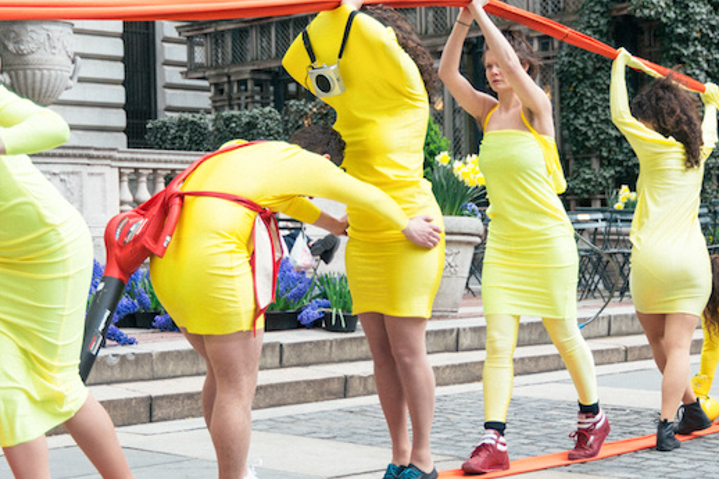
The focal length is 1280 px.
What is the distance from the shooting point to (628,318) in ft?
39.7

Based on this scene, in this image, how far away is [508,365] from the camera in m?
5.84

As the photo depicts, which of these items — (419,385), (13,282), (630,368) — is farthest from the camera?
(630,368)

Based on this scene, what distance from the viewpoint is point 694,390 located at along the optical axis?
7.14 meters

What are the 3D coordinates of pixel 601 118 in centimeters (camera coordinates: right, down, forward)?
(417, -208, 2213)

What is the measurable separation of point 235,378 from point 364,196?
2.82ft

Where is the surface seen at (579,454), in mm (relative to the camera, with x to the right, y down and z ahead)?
(1061, 1037, 6175)

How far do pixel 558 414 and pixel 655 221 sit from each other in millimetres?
1751

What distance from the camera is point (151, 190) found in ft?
51.2

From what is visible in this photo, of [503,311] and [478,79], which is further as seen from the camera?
[478,79]

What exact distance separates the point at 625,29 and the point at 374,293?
18.6 metres

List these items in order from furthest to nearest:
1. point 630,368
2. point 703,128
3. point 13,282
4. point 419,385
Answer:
point 630,368 → point 703,128 → point 419,385 → point 13,282

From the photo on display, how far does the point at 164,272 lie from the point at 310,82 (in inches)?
45.5

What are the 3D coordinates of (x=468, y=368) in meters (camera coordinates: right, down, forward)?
(0.82, 0.97, 9.63)

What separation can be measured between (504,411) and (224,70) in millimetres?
22240

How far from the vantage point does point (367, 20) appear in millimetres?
5137

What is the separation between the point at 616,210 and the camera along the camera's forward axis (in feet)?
56.1

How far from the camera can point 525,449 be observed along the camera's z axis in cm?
667

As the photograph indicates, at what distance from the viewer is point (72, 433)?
15.0 ft

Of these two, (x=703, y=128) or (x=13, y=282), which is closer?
(x=13, y=282)

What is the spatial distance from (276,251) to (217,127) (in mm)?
21246

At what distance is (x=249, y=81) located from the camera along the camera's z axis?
26936 mm
